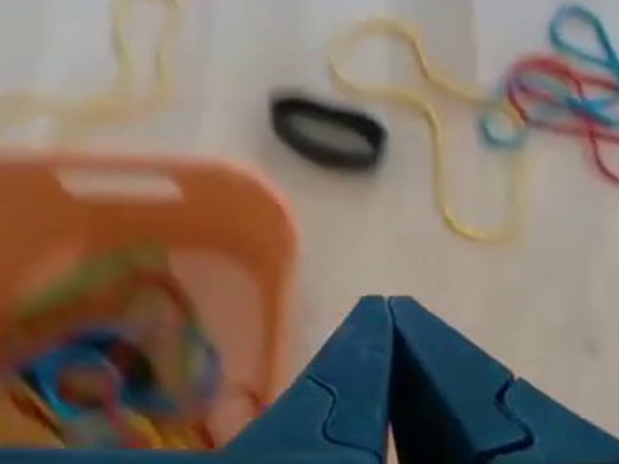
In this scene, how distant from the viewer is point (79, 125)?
1.029 feet

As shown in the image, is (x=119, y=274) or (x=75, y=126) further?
(x=75, y=126)

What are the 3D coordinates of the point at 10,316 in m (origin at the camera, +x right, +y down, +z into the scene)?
(-0.134, 0.038, 0.277)

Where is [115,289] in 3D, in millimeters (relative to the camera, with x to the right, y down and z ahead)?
(-89, 26, 285)

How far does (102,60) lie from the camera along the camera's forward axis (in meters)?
0.325

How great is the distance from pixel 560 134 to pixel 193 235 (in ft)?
0.616

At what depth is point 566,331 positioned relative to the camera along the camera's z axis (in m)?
0.279

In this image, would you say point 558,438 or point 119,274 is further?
point 119,274

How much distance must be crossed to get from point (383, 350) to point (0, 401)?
242mm

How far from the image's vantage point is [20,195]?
0.796ft

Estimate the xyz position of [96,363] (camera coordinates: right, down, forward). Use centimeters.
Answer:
(-8.7, 5.4, 25.5)

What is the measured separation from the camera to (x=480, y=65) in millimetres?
322

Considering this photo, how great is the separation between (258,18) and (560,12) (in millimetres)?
163

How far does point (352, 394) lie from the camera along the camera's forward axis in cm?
7.0

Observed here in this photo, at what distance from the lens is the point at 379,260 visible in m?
0.291

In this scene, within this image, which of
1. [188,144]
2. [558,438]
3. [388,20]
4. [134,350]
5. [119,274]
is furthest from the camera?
[388,20]

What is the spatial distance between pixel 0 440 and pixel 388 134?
0.224m

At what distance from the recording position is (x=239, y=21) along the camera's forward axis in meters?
0.331

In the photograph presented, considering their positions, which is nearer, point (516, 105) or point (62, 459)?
point (62, 459)

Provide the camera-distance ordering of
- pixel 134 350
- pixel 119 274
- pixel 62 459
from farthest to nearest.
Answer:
1. pixel 119 274
2. pixel 134 350
3. pixel 62 459

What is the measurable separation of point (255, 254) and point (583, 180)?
0.164 metres

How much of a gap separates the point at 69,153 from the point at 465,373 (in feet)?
0.611

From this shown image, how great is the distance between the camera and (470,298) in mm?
285
